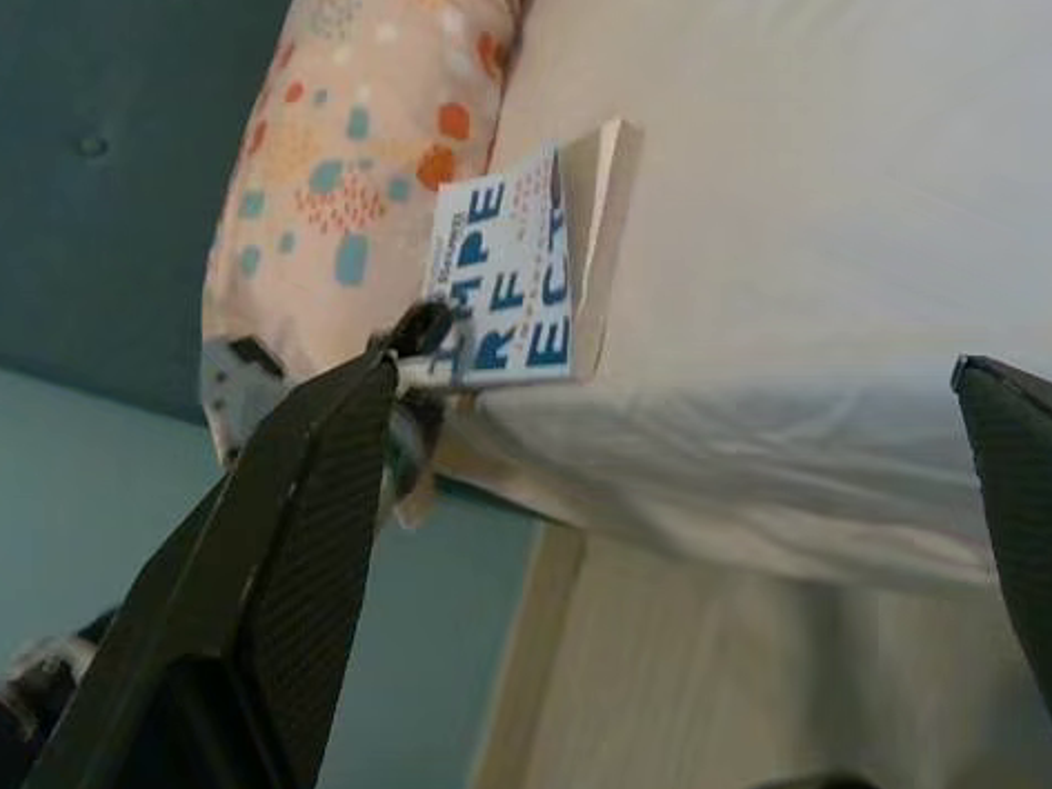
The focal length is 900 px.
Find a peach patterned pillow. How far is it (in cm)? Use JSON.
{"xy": [379, 103], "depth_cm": 66.6}
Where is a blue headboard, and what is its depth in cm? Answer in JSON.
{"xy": [83, 18], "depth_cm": 90.1}
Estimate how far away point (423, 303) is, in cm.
55.5
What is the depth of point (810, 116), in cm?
31.2
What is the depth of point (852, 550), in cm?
41.0
